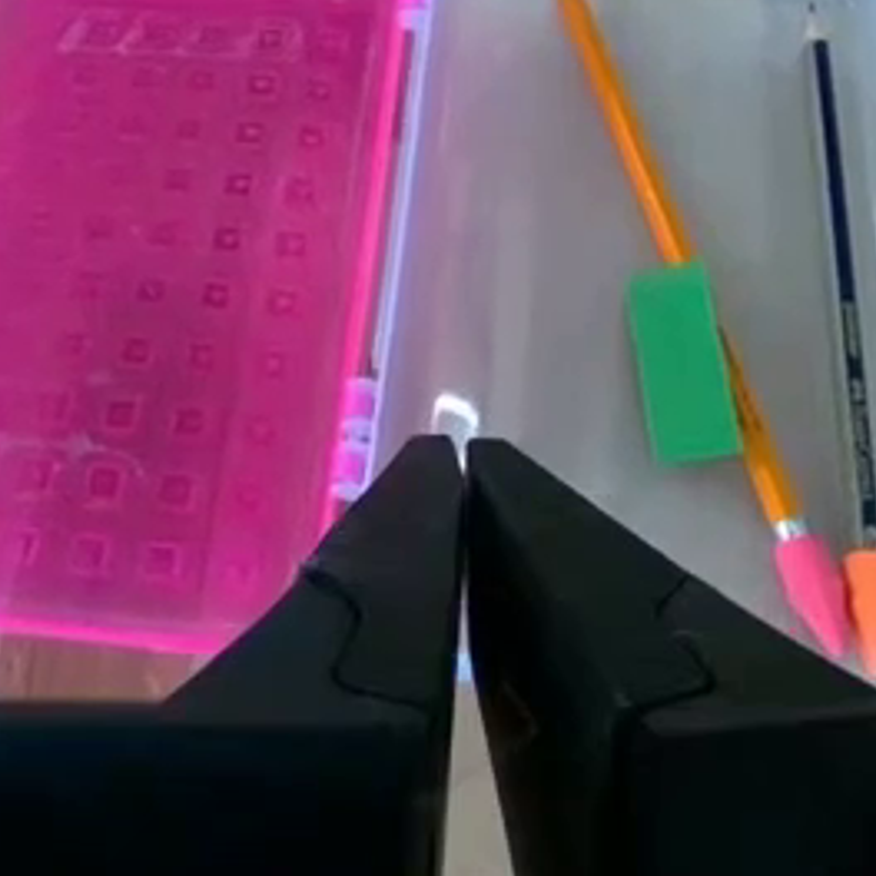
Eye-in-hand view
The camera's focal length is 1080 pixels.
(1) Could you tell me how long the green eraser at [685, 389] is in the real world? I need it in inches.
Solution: ~1.8 inches
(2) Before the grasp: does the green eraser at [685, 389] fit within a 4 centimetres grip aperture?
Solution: Yep
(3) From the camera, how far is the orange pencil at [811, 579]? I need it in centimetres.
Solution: ~23.2 centimetres
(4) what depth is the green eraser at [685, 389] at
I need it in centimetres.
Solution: ~24.8 centimetres
